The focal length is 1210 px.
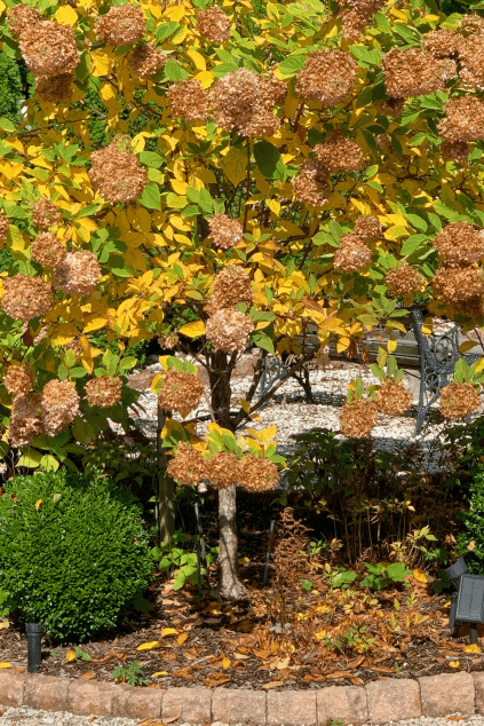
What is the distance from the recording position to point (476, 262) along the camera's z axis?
348 cm

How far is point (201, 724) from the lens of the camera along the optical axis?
3928 mm

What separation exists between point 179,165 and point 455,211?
897 millimetres

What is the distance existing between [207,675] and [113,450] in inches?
49.2

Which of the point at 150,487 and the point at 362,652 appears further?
the point at 150,487

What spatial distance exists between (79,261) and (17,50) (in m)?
0.92

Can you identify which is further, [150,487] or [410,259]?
[150,487]

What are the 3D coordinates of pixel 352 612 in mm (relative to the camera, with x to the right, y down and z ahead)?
(405, 902, 4488)

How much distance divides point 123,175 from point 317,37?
77 cm

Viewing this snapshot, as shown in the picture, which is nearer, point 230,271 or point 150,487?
point 230,271

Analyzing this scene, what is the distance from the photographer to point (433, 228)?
3.62 m

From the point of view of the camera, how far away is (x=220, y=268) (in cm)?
395

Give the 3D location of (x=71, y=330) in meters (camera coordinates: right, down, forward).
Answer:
(-0.54, -0.10, 3.87)

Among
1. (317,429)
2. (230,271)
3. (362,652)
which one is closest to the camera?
(230,271)

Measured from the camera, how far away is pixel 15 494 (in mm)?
4566

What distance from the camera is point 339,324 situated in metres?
3.80

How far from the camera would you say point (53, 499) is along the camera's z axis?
173 inches

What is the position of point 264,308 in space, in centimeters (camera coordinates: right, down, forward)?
(7, -17, 382)

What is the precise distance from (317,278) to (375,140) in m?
0.49

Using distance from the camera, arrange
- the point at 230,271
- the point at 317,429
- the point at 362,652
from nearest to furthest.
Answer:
the point at 230,271 → the point at 362,652 → the point at 317,429

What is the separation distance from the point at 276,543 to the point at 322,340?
1362 mm

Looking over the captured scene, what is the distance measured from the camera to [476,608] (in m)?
4.29

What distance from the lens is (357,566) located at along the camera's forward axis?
4779mm
